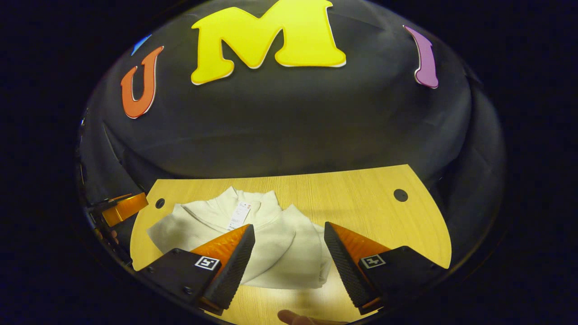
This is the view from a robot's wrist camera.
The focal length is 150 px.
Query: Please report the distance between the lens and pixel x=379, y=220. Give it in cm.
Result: 32 cm.
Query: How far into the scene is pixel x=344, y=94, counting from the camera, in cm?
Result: 31 cm.
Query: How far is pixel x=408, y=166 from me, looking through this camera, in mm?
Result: 463 mm.
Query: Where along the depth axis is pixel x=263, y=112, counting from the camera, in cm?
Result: 34 cm.
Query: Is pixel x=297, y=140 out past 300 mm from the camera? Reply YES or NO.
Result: YES.
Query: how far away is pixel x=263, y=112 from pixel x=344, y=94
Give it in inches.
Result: 8 in.
